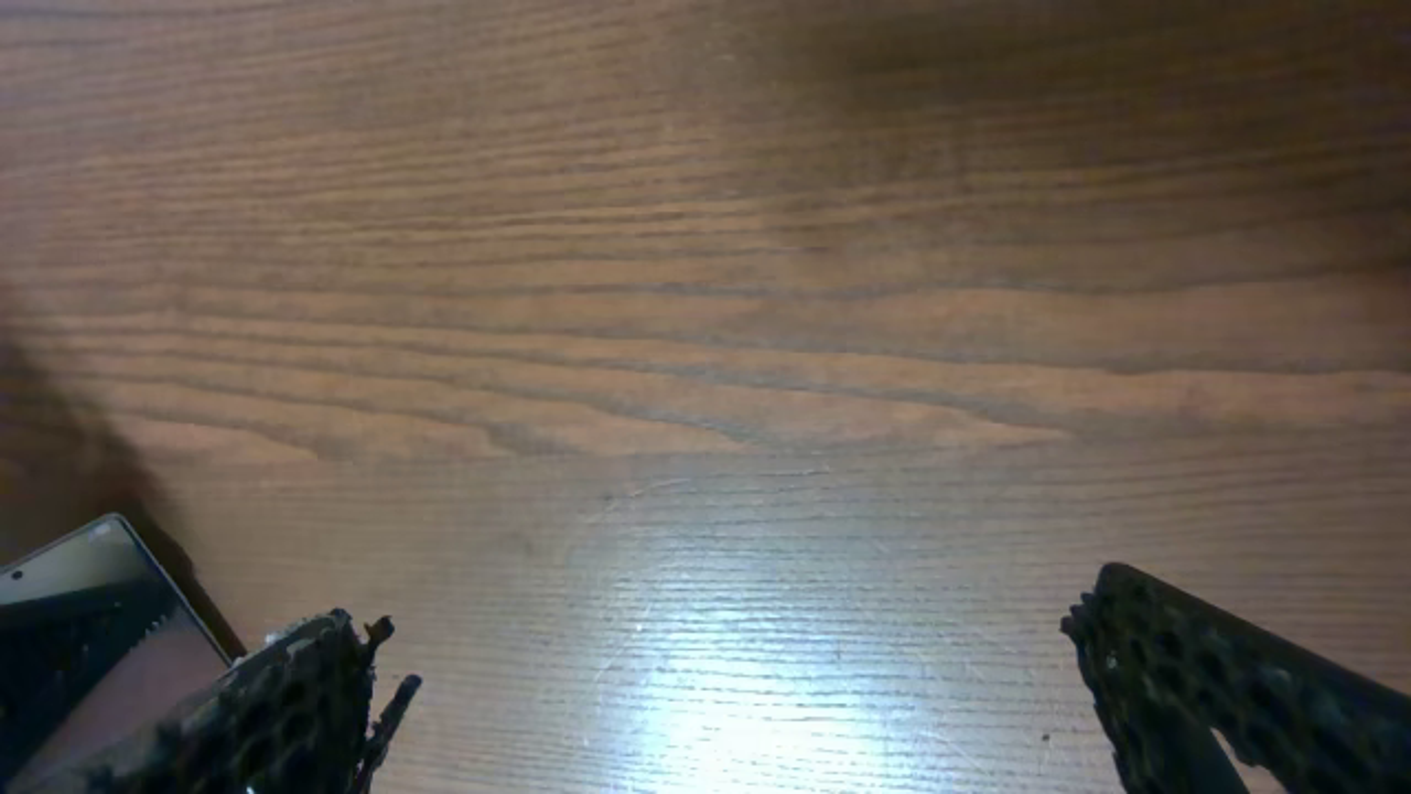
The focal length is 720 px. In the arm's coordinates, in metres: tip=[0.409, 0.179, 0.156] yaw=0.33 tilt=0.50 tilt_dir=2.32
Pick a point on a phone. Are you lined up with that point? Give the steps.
Phone: pixel (111, 649)
Where the gripper would land: (799, 506)
Error right in the picture: about -0.288 m
Error up in the picture: about -0.070 m
Picture right, in the arm's axes = (cos(yaw), sin(yaw)) = (cos(0.33), sin(0.33)) = (0.946, 0.324)
Picture up, in the arm's axes = (-sin(yaw), cos(yaw)) = (-0.324, 0.946)
Move = error right * picture right + error up * picture up = -0.288 * (0.946, 0.324) + (-0.070) * (-0.324, 0.946) = (-0.250, -0.160) m
New position = tip + move = (0.409, 0.179) + (-0.250, -0.160) = (0.159, 0.019) m
Distance to move = sqrt((-0.250)^2 + (-0.160)^2) = 0.297 m
Lined up (within 0.02 m)? 0.297 >= 0.02, so no
